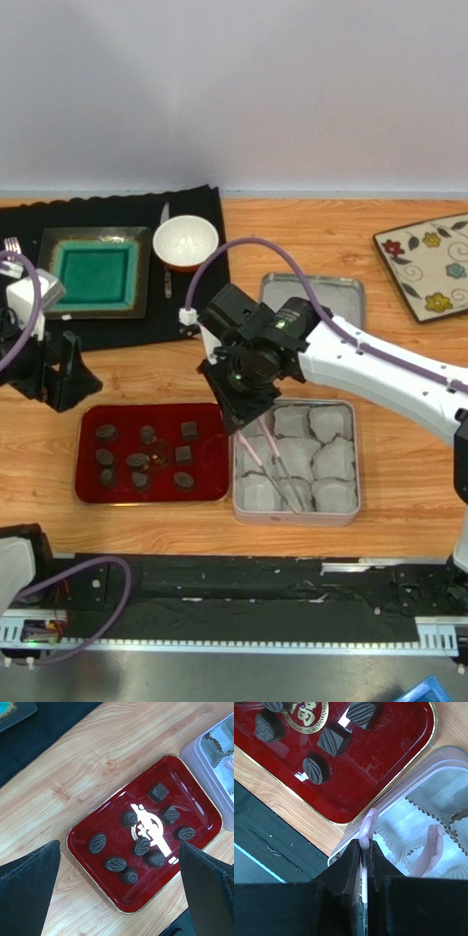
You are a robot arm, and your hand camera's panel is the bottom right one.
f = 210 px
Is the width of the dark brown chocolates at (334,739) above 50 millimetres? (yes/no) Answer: no
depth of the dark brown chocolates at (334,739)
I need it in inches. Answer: Roughly 8.1 inches.
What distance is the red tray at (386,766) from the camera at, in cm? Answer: Roughly 22.0 centimetres from the viewpoint.
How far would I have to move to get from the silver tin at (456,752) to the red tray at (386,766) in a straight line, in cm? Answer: About 6.8 centimetres apart.
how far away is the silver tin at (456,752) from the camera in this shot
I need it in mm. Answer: Its depth is about 180 millimetres.
